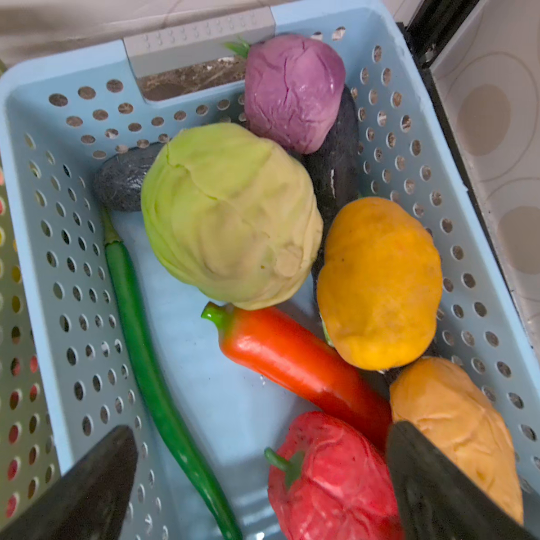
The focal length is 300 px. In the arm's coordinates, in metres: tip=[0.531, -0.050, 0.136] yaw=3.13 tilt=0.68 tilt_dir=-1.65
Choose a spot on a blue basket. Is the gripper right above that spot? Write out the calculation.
Blue basket: at (55, 280)
Spot straight below the gripper: (250, 382)
Offset right in the image: about -0.094 m
Offset up in the image: about 0.054 m
Image right, in the arm's axes = (cos(yaw), sin(yaw)) = (cos(3.13), sin(3.13)) = (-1.000, 0.012)
Image up, in the arm's axes = (-sin(yaw), cos(yaw)) = (-0.012, -1.000)
Move = offset right * image right + offset up * image up = -0.094 * (-1.000, 0.012) + 0.054 * (-0.012, -1.000) = (0.093, -0.055) m
Target = tip + move = (0.531, -0.050) + (0.093, -0.055) = (0.624, -0.105) m
Distance to move = sqrt(0.093^2 + (-0.055)^2) = 0.108 m
Lined up (within 0.02 m)? 0.108 >= 0.02, so no
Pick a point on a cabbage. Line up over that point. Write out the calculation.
Cabbage: at (228, 215)
Spot straight below the gripper: (250, 382)
Offset right in the image: about -0.012 m
Offset up in the image: about 0.077 m
Image right, in the arm's axes = (cos(yaw), sin(yaw)) = (cos(3.13), sin(3.13)) = (-1.000, 0.012)
Image up, in the arm's axes = (-sin(yaw), cos(yaw)) = (-0.012, -1.000)
Move = offset right * image right + offset up * image up = -0.012 * (-1.000, 0.012) + 0.077 * (-0.012, -1.000) = (0.011, -0.077) m
Target = tip + move = (0.531, -0.050) + (0.011, -0.077) = (0.542, -0.127) m
Distance to move = sqrt(0.011^2 + (-0.077)^2) = 0.078 m
Lined up before moving (within 0.02 m)? 0.078 >= 0.02, so no
